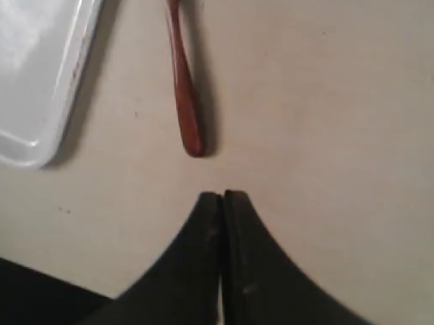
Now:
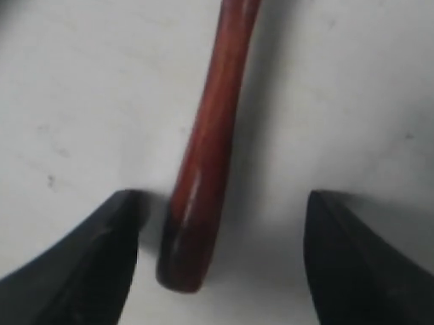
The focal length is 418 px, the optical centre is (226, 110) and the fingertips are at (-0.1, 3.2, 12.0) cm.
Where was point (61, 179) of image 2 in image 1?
[140, 113]
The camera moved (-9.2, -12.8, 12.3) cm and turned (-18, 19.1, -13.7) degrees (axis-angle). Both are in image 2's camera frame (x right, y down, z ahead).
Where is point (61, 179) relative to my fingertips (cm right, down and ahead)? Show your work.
Match in image 1: (140, 113)
Lens distortion: small
With the camera's turn undone = (140, 113) rotated by (18, -19.1, 13.7) degrees = (-13, -77)
Disparity in y = -77 − 179 = -256 px
Pixels from centre = -77 − 110 = -187 px
Depth = (focal length × move down − pixels from centre × move ahead) ÷ disparity = (418 × (-12.8) − (-187) × 12.3) ÷ (-256) = (-5350.4 − (-2300.1)) ÷ (-256) = -3050.3 ÷ (-256) = 11.9 cm
Right of the camera = (x − centre x) × depth ÷ focal length = (61 − 226) × 11.9 ÷ 418 = -4.7 cm
Down from the camera = (y − centre y) × depth ÷ focal length = (179 − 110) × 11.9 ÷ 418 = 2.0 cm
Offset = (right, down, depth) − fingertips = (-4.7, 2.0, 11.9) − (-0.1, 3.2, 12.0) = (-4.6, -1.2, -0.1) cm
Between the fingers? maybe
